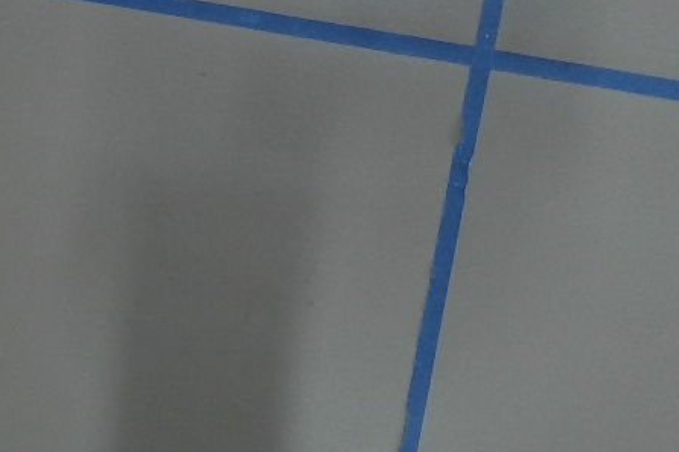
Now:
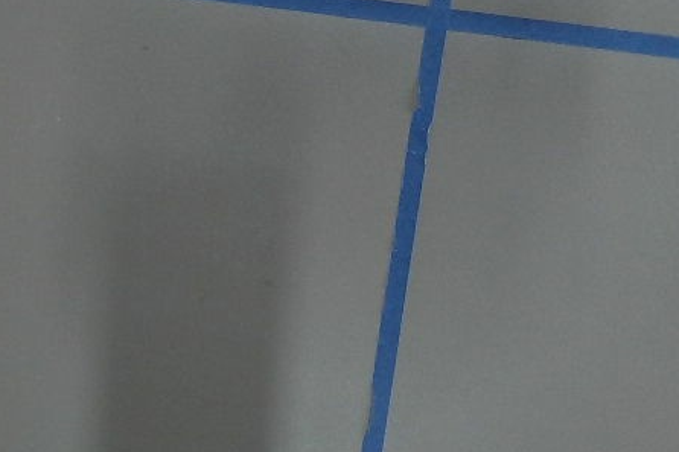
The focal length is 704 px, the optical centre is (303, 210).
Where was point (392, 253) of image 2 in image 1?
[430, 279]
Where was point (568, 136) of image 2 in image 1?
[602, 174]
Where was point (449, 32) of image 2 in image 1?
[493, 72]
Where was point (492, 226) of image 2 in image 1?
[527, 257]
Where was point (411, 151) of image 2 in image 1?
[453, 183]
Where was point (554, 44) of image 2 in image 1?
[592, 88]
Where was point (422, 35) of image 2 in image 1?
[467, 73]
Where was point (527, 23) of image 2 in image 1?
[567, 66]
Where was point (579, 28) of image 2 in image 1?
[616, 73]
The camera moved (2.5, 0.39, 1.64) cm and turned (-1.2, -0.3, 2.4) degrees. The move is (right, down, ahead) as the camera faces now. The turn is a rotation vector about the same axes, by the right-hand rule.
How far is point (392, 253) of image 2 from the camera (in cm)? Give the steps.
Same point in image 1: (430, 279)
Lens distortion: small
Corrected for the turn = (430, 279) rotated by (1.2, 0.3, -2.4) degrees = (436, 259)
Shift in x = 436 - 392 = 44 px
Pixels from centre = 436 - 303 = 133 px
Depth = (focal length × move right - pixels from centre × move ahead) / shift = (704 × 2.5 - 133 × 1.64) / 44 = (1760 - 218.12) / 44 = 1541.88 / 44 = 35.0 cm
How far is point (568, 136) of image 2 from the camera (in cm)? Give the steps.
Same point in image 1: (602, 174)
Lens distortion: small
Corrected for the turn = (602, 174) rotated by (1.2, 0.3, -2.4) degrees = (605, 146)
Shift in x = 605 - 568 = 37 px
Pixels from centre = 605 - 303 = 302 px
Depth = (focal length × move right - pixels from centre × move ahead) / shift = (704 × 2.5 - 302 × 1.64) / 37 = (1760 - 495.28) / 37 = 1264.72 / 37 = 34.2 cm
